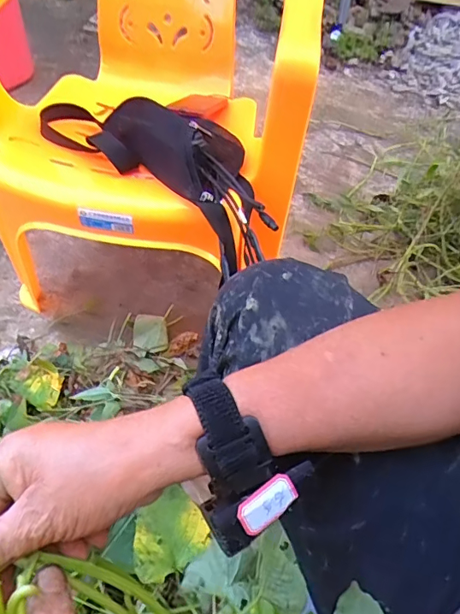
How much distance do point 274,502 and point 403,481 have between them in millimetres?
93

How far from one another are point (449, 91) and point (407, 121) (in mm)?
236

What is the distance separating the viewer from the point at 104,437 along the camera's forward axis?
0.247 m

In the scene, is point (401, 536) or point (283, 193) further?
point (283, 193)

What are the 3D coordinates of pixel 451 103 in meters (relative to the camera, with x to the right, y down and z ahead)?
(0.677, -0.620, 1.455)

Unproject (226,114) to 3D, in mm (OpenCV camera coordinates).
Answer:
(-7, -353, 873)

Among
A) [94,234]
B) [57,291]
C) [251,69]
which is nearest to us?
[94,234]

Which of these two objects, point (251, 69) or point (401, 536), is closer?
point (401, 536)

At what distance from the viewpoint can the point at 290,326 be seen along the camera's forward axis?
0.326 metres

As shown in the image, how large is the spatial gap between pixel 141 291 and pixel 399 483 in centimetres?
75.0

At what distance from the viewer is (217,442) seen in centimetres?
24.8

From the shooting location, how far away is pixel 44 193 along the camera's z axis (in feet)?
2.260

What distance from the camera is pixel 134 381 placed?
78.2cm

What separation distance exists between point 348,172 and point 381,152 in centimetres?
9.5

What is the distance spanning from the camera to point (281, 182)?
2.685ft

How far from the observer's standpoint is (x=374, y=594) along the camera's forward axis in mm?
321

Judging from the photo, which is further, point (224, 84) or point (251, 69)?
point (251, 69)

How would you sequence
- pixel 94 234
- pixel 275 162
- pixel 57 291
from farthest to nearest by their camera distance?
pixel 57 291
pixel 275 162
pixel 94 234

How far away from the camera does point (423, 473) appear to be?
0.312 metres

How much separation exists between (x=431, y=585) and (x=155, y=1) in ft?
2.995

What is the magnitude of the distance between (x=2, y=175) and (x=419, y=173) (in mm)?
845

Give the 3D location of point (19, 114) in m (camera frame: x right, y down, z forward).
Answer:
(-0.327, -0.299, 0.738)

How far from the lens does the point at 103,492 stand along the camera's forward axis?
0.769 ft
